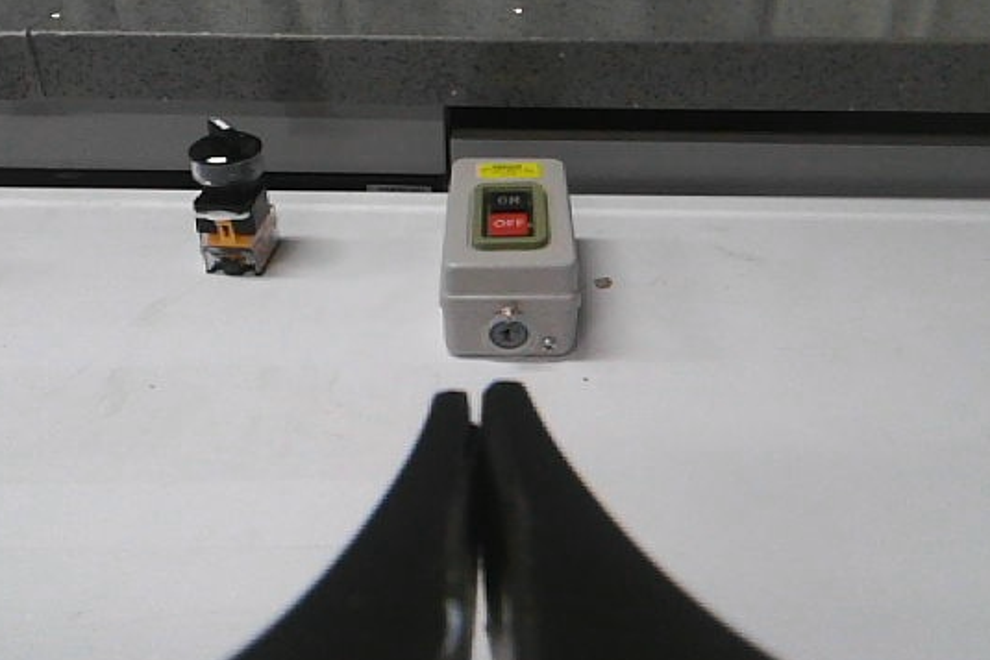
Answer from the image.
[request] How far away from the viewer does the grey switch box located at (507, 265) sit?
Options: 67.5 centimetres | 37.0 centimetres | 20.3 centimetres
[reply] 37.0 centimetres
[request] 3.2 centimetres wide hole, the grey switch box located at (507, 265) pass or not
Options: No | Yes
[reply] No
